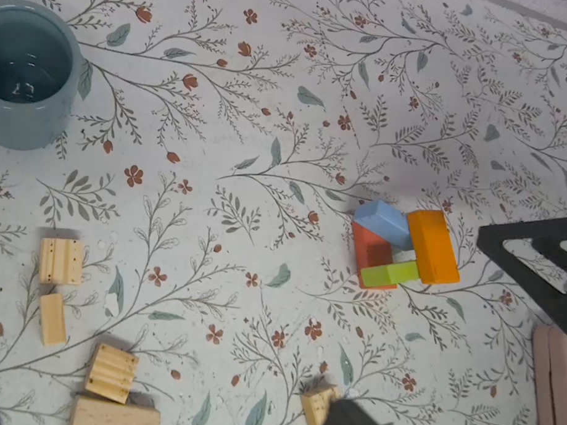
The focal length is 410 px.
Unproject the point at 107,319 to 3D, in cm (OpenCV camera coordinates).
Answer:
(-13.0, 7.5, 28.9)

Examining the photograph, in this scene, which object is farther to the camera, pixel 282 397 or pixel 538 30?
pixel 538 30

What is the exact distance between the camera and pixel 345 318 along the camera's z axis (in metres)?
0.407

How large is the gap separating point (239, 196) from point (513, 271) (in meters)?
0.196

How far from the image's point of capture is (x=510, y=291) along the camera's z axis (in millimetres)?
532

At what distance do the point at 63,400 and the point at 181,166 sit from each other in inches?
7.52

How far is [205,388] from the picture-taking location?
0.321 metres

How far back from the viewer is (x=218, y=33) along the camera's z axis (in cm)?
40.3

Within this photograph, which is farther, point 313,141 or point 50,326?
point 313,141

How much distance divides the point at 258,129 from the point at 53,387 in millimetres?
269

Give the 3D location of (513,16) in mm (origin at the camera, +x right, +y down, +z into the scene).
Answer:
(309, -262, 683)

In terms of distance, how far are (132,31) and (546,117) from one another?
559mm

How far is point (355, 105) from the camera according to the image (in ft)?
1.571

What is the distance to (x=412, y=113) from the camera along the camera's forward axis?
1.712 ft

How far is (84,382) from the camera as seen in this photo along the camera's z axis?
27.2cm

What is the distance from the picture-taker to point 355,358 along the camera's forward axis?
403 mm

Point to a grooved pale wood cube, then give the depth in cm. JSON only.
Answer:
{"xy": [112, 371], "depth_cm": 27.2}

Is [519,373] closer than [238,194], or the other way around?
[238,194]
